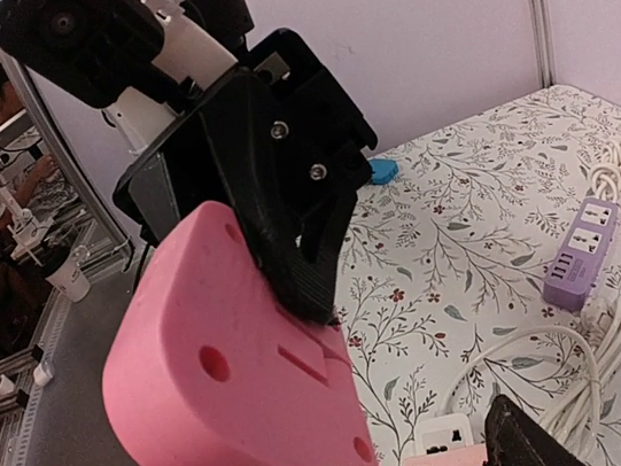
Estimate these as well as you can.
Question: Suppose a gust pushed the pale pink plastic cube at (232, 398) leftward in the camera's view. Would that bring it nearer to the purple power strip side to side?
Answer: no

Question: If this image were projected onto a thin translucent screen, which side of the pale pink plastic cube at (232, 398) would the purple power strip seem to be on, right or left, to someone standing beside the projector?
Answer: right

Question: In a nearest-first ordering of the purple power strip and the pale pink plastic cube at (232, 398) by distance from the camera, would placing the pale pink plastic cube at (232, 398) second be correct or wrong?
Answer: wrong

